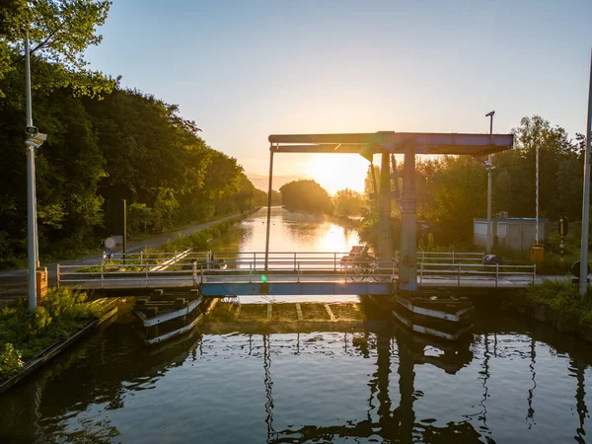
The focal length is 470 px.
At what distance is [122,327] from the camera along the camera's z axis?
2181 centimetres

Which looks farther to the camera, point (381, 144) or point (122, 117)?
point (122, 117)

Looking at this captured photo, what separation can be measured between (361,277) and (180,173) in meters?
38.3

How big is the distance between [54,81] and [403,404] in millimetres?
25011

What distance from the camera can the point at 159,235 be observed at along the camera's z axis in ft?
205

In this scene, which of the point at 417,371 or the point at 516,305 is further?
the point at 516,305

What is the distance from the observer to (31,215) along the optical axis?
17.4 metres

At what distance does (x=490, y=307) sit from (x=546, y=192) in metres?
48.4

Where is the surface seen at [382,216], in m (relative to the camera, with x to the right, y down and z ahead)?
(4.46, -0.28, 24.16)

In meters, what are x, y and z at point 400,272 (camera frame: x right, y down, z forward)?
(5.19, 2.53, 23.30)

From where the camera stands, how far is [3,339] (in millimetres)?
15688

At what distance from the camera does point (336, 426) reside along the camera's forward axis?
495 inches

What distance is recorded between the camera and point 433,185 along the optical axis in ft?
232

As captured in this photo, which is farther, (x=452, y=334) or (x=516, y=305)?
(x=516, y=305)

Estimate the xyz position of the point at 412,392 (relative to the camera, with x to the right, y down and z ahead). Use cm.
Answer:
(377, 548, 1505)

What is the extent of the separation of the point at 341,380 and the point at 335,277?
10287 millimetres

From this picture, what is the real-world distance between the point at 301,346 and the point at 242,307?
7.76 m

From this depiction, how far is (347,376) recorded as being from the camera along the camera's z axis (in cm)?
1623

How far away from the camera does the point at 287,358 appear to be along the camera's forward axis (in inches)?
714

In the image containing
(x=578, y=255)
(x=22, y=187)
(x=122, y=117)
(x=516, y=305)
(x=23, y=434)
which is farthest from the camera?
(x=122, y=117)

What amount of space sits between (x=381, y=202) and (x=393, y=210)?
139ft

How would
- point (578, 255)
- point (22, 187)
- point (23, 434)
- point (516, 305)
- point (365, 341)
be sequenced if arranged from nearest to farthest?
point (23, 434), point (365, 341), point (516, 305), point (22, 187), point (578, 255)

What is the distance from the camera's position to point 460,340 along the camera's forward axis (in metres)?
20.5
